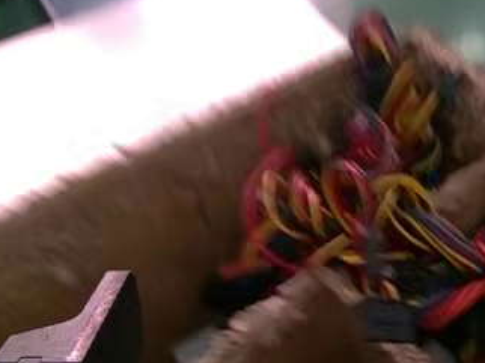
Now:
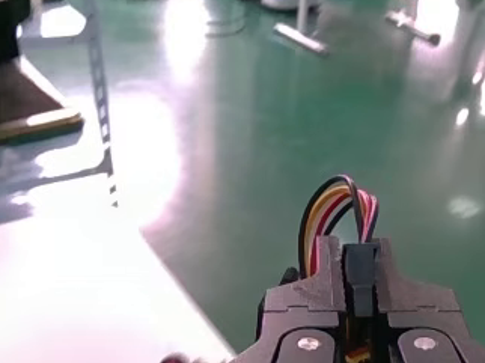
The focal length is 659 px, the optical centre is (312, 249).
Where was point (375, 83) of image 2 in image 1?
out of view
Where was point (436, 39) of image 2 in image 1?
out of view
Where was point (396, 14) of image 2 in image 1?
out of view
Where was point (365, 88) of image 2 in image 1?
out of view
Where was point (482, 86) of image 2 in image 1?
out of view
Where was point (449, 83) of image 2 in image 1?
out of view
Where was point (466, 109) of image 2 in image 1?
out of view
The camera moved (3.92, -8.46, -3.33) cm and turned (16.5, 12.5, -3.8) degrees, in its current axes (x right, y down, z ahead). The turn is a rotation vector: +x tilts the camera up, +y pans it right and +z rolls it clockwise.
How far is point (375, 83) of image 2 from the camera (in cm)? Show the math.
Match in image 1: out of view, so can't triangulate
Depth by eye ≈ 348.2 cm
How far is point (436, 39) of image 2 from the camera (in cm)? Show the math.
Match in image 1: out of view, so can't triangulate
Depth by eye ≈ 426.2 cm
